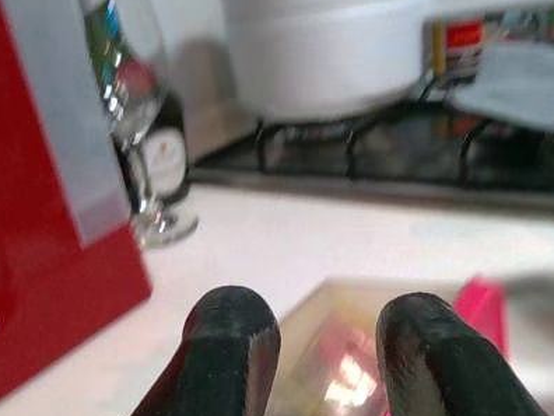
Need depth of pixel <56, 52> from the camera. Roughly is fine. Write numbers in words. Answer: thirty centimetres
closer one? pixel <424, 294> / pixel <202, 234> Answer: pixel <424, 294>
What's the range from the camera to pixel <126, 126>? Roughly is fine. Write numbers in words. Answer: forty-three centimetres
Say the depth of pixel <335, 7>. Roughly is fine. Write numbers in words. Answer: forty-nine centimetres
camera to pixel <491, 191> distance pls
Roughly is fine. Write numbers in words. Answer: forty centimetres
